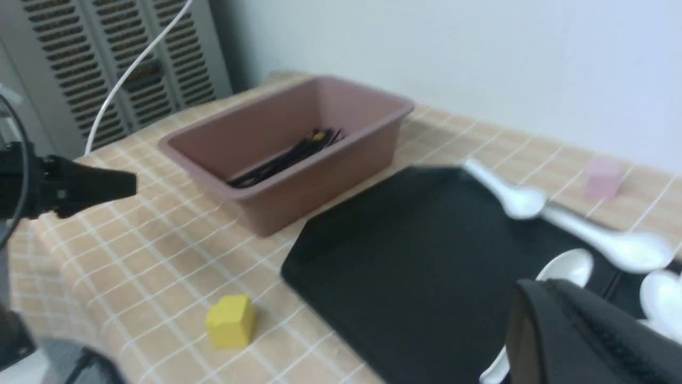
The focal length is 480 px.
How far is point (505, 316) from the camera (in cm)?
47.0
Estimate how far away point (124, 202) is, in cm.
75.3
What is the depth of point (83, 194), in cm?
45.2
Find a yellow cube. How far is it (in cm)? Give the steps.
Position in the image: (230, 321)
Edge pixels: (230, 295), (230, 349)
Apparent size = 349 - 295 = 54 px
Physical size ≈ 5.3 cm
Distance from the camera = focal length * physical size / apparent size = 480 * 5.3 / 54 = 47.1 cm
